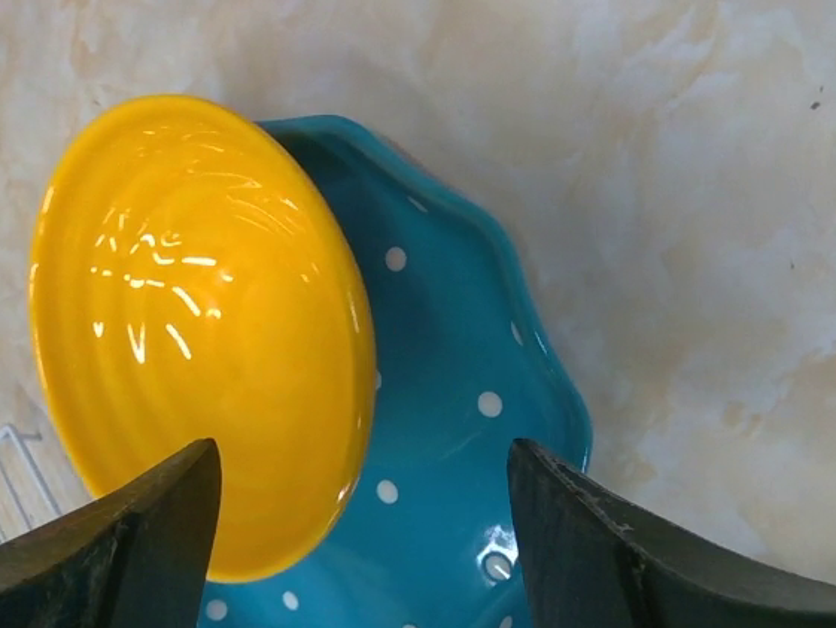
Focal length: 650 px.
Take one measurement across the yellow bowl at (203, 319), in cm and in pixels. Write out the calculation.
True size ~ 12.2 cm
Opposite edges: (143, 98), (262, 576)
Apparent size = sqrt((262 - 143)**2 + (576 - 98)**2) = 493 px
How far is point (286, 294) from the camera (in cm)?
19.1
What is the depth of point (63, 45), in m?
0.261
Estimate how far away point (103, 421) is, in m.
0.207
